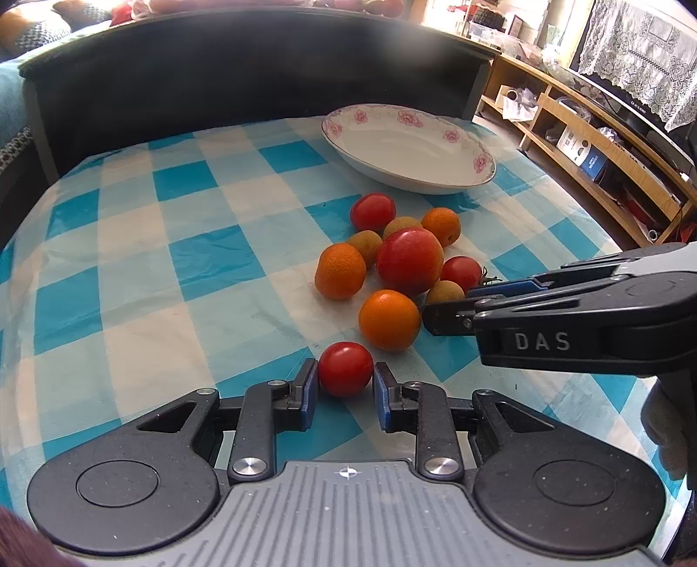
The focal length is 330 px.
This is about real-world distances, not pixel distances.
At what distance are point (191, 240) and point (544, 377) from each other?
0.252 metres

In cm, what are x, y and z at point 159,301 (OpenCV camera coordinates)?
(-11.3, 0.3, 16.8)

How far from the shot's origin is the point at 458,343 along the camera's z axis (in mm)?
191

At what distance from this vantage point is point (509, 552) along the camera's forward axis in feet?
0.119

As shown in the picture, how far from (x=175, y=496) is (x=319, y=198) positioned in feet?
0.784

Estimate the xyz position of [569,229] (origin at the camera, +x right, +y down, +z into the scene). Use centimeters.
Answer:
(23.6, -7.2, 29.8)

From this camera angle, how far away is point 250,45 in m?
0.259

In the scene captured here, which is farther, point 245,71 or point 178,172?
point 245,71

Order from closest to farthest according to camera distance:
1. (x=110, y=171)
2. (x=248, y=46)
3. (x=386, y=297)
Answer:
(x=386, y=297), (x=110, y=171), (x=248, y=46)

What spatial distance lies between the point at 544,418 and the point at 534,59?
162.0 centimetres

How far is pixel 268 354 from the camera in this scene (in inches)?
6.50

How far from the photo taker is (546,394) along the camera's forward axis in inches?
6.94

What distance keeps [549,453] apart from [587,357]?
3.5 centimetres

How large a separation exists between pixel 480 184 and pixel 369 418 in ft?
0.680

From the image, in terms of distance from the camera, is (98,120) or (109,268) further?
(98,120)

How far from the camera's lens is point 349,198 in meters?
0.263

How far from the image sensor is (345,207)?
0.255 metres

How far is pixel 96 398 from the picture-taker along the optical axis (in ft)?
0.405

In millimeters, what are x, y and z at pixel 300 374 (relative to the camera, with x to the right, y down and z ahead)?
(-21, 31, 125)

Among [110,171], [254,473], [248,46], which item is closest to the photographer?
[254,473]

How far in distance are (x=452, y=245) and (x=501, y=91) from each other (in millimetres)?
1349

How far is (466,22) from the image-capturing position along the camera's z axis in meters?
1.250
